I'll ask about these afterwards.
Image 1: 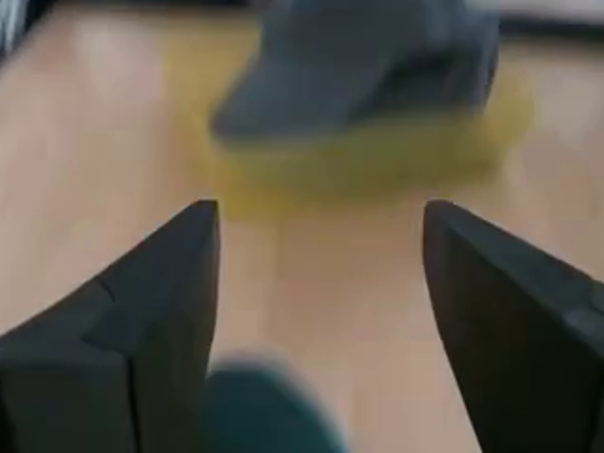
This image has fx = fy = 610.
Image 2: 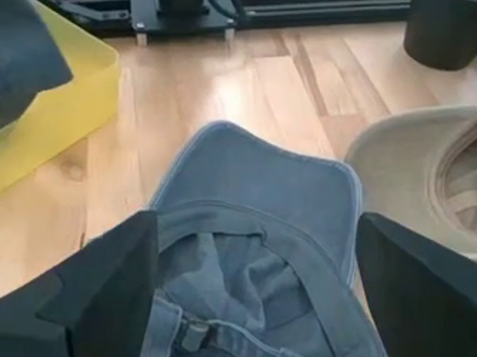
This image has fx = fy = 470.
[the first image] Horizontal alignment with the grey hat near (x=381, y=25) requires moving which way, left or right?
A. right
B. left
A.
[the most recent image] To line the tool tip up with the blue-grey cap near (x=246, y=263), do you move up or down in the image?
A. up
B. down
B.
